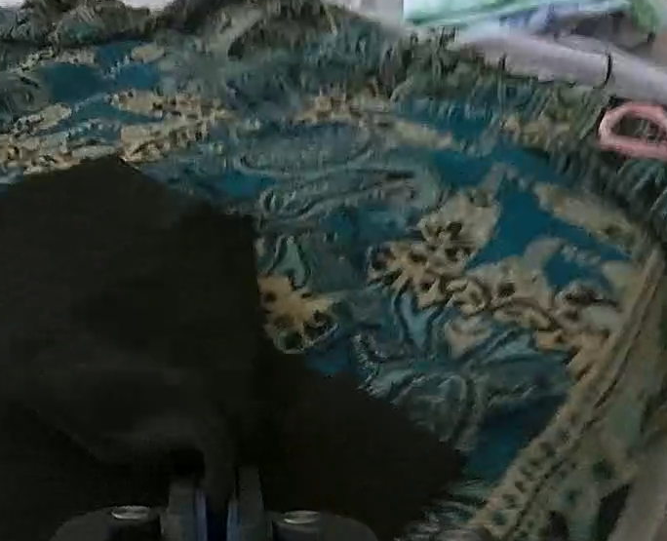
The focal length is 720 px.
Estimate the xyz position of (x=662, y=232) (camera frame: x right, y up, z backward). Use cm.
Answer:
(14.6, 1.8, -30.1)

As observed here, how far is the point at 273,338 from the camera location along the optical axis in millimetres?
215

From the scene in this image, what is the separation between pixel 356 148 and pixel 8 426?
20.3 cm

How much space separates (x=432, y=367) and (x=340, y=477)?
60mm

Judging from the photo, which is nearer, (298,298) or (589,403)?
(589,403)

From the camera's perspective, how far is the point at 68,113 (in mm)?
375

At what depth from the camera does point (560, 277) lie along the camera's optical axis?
24.7 cm

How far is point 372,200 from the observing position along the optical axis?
0.938 feet

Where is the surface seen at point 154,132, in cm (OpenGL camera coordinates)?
(-8.6, 6.8, -34.6)

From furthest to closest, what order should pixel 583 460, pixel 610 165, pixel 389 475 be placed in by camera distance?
pixel 610 165
pixel 583 460
pixel 389 475

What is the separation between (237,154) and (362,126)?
0.201 feet

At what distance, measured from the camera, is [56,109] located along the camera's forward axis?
0.378 m

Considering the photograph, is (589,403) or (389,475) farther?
(589,403)

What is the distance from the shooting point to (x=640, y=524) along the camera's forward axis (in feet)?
1.082

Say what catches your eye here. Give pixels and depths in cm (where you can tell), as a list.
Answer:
- pink ring (639, 135)
- bedspread (471, 230): 26.9 cm

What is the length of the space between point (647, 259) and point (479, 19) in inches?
10.78

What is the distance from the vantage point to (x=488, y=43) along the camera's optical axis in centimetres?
45.5

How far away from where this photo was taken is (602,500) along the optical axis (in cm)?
18.5
